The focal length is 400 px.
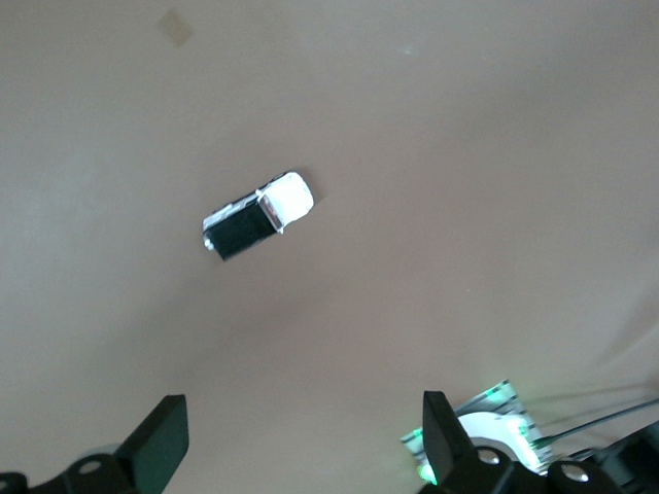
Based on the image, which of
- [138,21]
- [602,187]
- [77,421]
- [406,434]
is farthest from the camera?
[406,434]

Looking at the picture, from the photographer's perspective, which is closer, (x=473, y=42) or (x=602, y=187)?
(x=473, y=42)

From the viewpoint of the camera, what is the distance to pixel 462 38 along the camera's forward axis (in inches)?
16.70

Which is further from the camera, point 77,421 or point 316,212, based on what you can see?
point 77,421

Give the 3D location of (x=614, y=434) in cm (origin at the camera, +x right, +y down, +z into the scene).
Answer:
(49.7, 32.4, 69.9)

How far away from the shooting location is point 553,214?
1.696ft

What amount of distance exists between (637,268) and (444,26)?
0.438 metres

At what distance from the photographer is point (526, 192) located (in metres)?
0.501

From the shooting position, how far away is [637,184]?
20.26 inches

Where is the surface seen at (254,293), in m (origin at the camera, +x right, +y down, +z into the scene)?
(-0.100, 0.054, 0.512)

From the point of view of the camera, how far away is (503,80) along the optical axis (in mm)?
446

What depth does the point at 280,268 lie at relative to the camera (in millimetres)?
503

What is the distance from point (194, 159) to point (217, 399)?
13.31 inches

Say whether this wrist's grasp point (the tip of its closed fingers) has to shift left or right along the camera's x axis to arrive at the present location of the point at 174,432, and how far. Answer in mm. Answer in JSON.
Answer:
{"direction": "left", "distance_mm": 45}

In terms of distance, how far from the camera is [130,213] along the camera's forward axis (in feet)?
1.487

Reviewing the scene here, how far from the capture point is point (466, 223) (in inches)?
19.98

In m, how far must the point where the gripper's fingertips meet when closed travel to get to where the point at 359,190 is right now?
0.343

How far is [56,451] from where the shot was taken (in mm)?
564

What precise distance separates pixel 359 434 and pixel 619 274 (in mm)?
451

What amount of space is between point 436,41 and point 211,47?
0.234 m

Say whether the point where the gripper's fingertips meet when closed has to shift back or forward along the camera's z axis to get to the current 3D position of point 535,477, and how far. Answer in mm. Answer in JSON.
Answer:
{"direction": "back", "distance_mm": 61}

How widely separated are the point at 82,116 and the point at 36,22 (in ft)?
0.285

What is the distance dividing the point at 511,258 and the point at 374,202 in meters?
0.209

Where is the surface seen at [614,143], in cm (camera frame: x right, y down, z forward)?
(34.8, -13.4, 48.9)

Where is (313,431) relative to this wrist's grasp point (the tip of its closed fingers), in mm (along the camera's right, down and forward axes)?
(-19, 215, 446)

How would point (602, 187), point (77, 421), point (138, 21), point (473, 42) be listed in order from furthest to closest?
point (77, 421) → point (602, 187) → point (473, 42) → point (138, 21)

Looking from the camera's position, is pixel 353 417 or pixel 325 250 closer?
pixel 325 250
